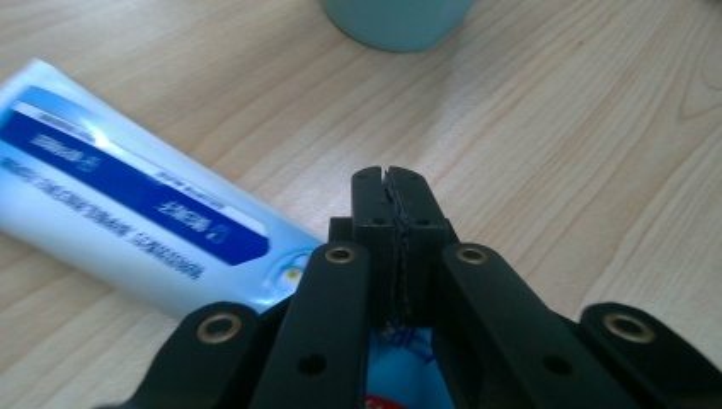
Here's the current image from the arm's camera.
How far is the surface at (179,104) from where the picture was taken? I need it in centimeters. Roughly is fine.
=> 15 cm
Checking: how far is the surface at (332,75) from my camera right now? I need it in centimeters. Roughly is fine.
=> 16 cm
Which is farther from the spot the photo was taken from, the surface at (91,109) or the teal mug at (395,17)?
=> the teal mug at (395,17)
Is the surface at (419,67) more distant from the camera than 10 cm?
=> yes
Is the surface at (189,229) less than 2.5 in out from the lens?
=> no
